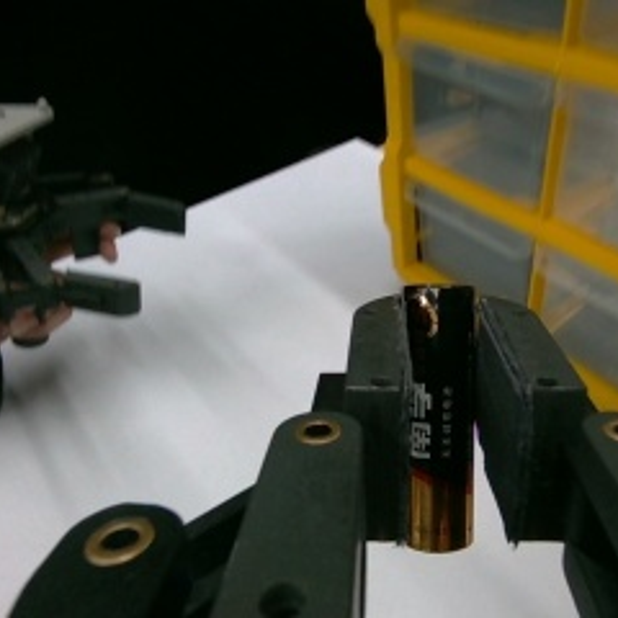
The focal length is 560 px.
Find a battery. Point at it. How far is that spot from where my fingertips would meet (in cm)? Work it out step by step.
Where the fingertips would meet: at (437, 341), depth ≈ 11.2 cm
Battery: at (441, 315), depth ≈ 10.1 cm
Ahead = object depth − fingertip depth = 10.1 − 11.2 = -1.1 cm
Right of the fingertips ≈ 0.0 cm
Down from the fingertips ≈ -0.5 cm
Straight-line distance = √(ahead² + right² + down²) = √((-1.1)² + 0.0² + (-0.5)²) = 1.2 cm
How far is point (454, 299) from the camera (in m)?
0.102
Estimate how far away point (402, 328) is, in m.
0.093
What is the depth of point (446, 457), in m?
0.098
